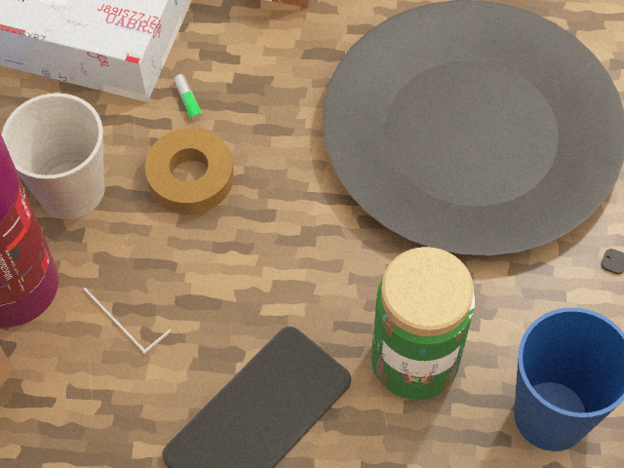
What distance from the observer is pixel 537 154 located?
1.040m

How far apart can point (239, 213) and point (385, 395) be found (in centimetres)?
19.6

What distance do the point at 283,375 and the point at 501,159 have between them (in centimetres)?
26.4

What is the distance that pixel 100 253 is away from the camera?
39.46 inches

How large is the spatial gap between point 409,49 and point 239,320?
28.9cm

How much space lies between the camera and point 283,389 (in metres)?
0.938

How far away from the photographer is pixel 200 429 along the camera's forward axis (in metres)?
0.924

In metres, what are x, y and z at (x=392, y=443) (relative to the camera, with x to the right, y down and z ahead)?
(0.060, 0.156, 0.927)

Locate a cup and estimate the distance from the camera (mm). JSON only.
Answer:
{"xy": [56, 149], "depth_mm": 1022}

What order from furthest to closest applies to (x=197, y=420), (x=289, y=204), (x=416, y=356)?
(x=289, y=204), (x=197, y=420), (x=416, y=356)

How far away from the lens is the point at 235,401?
0.934 metres

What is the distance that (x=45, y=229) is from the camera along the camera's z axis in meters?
1.013

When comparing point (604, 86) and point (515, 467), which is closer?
point (515, 467)

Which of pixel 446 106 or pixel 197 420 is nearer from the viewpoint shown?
pixel 197 420

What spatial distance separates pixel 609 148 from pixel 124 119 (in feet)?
1.339

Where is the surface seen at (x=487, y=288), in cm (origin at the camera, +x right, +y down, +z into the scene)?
(13.9, 4.3, 98.6)

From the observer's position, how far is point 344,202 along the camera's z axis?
1.024m

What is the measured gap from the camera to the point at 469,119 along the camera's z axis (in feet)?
3.466
